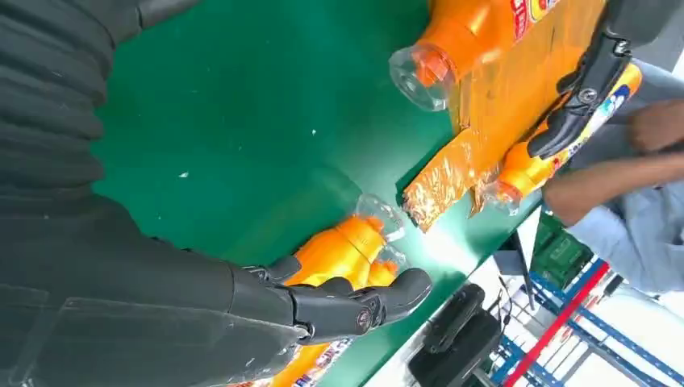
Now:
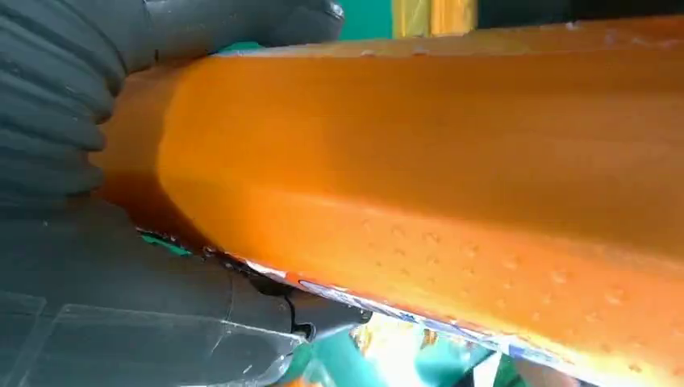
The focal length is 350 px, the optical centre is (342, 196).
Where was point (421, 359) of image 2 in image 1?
[471, 227]
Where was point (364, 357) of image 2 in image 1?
[423, 234]
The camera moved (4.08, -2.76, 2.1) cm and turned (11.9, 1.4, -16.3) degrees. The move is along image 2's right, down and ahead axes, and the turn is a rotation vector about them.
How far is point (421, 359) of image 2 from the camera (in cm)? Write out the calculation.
Match in image 1: (471, 227)
Lens distortion: small
Corrected for the turn = (471, 227) rotated by (-11.9, -1.4, 16.3) degrees = (443, 337)
Disparity in x = 443 - 421 = 22 px
Pixels from centre = 443 - 342 = 101 px
Depth = (focal length × move right - pixels from centre × move ahead) / disparity = (350 × 4.08 - 101 × 2.1) / 22 = (1428 - 212.1) / 22 = 1215.9 / 22 = 55.3 cm
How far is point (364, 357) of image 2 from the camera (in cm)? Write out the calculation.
Match in image 1: (423, 234)
Lens distortion: small
Corrected for the turn = (423, 234) rotated by (-11.9, -1.4, 16.3) degrees = (393, 331)
Disparity in x = 393 - 364 = 29 px
Pixels from centre = 393 - 342 = 51 px
Depth = (focal length × move right - pixels from centre × move ahead) / disparity = (350 × 4.08 - 51 × 2.1) / 29 = (1428 - 107.1) / 29 = 1320.9 / 29 = 45.5 cm
